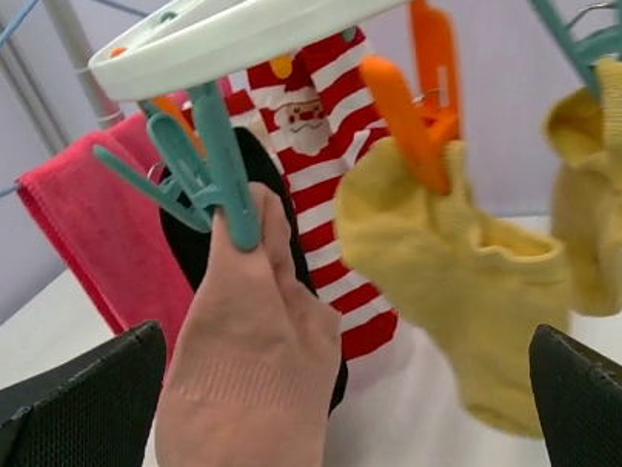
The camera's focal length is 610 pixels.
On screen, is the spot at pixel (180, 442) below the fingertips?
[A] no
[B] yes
[B] yes
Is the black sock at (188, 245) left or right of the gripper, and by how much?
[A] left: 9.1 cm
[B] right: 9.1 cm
[A] left: 9.1 cm
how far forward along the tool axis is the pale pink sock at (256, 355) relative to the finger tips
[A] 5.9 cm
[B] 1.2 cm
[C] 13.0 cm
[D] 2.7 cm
[A] 5.9 cm
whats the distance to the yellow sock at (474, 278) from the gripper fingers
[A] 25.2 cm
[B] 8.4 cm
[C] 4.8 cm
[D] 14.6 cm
[B] 8.4 cm
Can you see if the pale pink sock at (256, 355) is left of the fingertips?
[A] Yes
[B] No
[A] Yes
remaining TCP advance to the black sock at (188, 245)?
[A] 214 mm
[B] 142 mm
[B] 142 mm
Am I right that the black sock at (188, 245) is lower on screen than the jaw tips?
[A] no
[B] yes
[A] no
